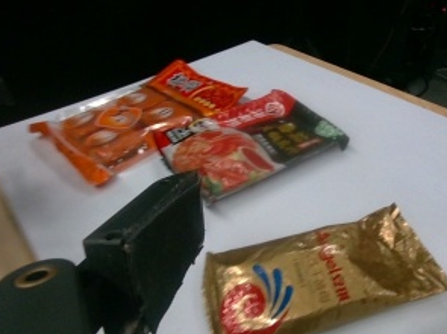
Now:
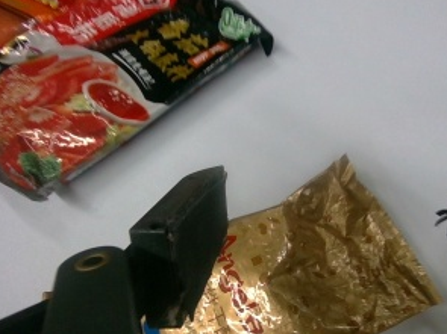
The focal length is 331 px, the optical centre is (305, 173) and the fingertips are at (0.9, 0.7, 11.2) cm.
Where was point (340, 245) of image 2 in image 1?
[388, 251]
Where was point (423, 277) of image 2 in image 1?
[441, 273]
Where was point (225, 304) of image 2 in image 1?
[322, 267]
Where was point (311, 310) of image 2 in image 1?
[372, 279]
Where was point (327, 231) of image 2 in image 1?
[381, 243]
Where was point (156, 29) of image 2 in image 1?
[277, 126]
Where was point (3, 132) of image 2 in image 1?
[188, 165]
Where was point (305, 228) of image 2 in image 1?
[368, 238]
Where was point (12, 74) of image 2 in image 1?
[196, 137]
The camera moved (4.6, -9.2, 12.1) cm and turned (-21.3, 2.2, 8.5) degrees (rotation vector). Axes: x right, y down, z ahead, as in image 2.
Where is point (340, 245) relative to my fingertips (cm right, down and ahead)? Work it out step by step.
Match in image 1: (388, 251)
Lens distortion: small
Without the rotation = (388, 251) rotated by (21.3, -2.2, -8.5) degrees = (375, 115)
Shift in y = 115 - 245 = -130 px
Pixels from centre = 115 - 173 = -58 px
Depth = (focal length × move down - pixels from centre × move ahead) / shift = (331 × (-9.2) - (-58) × 12.1) / (-130) = (-3045.2 - (-701.8)) / (-130) = -2343.4 / (-130) = 18.0 cm
Right of the camera = (x - centre x) × depth / focal length = (340 - 305) × 18.0 / 331 = 1.9 cm
Down from the camera = (y - centre y) × depth / focal length = (245 - 173) × 18.0 / 331 = 3.9 cm
Offset = (right, down, depth) - fingertips = (1.9, 3.9, 18.0) - (0.9, 0.7, 11.2) = (1.0, 3.2, 6.8) cm
Between the fingers? no
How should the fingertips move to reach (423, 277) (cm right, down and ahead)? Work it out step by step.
Match in image 1: (441, 273)
Lens distortion: small
Without the rotation = (441, 273) rotated by (21.3, -2.2, -8.5) degrees = (426, 128)
Shift in y = 128 - 277 = -149 px
Pixels from centre = 128 - 173 = -45 px
Depth = (focal length × move down - pixels from centre × move ahead) / shift = (331 × (-9.2) - (-45) × 12.1) / (-149) = (-3045.2 - (-544.5)) / (-149) = -2500.7 / (-149) = 16.8 cm
Right of the camera = (x - centre x) × depth / focal length = (423 - 305) × 16.8 / 331 = 6.0 cm
Down from the camera = (y - centre y) × depth / focal length = (277 - 173) × 16.8 / 331 = 5.3 cm
Offset = (right, down, depth) - fingertips = (6.0, 5.3, 16.8) - (0.9, 0.7, 11.2) = (5.1, 4.6, 5.6) cm
Between the fingers? no
